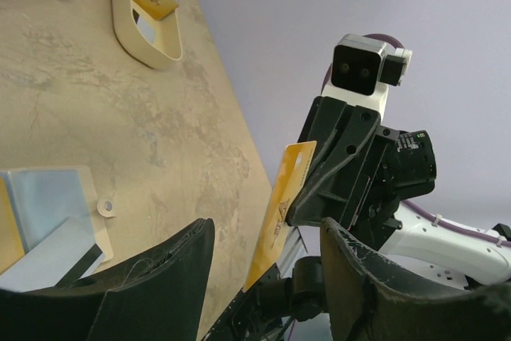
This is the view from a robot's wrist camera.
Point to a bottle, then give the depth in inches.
I don't see the bottle anywhere in the frame.
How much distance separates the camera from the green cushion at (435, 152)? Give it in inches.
I can't answer that: there isn't a green cushion in the photo.
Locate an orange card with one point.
(280, 207)
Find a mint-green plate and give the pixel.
I can't tell, because I don't see any mint-green plate.
